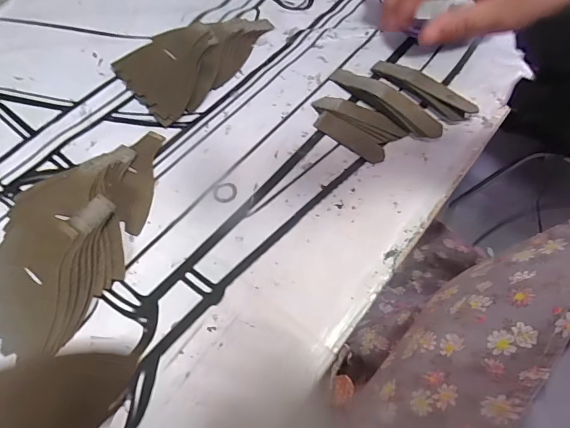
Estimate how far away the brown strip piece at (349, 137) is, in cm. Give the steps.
Endpoints: (318, 116), (384, 158)
Physical size ≈ 10.6 cm
Size in pixels = √((384 − 318)² + (158 − 116)²) = 78 px
Focal length ≈ 390 px
Depth = focal length × physical size ÷ size in pixels = 390 × 10.6 ÷ 78 = 53.0 cm
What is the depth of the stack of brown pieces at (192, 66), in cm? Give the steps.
Endpoints: (136, 99), (266, 19)
Physical size ≈ 23.6 cm
Size in pixels = √((266 − 136)² + (99 − 19)²) = 153 px
Depth = focal length × physical size ÷ size in pixels = 390 × 23.6 ÷ 153 = 60.2 cm
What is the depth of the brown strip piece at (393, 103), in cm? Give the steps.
Endpoints: (340, 69), (440, 137)
Physical size ≈ 17.5 cm
Size in pixels = √((440 − 340)² + (137 − 69)²) = 121 px
Depth = focal length × physical size ÷ size in pixels = 390 × 17.5 ÷ 121 = 56.4 cm
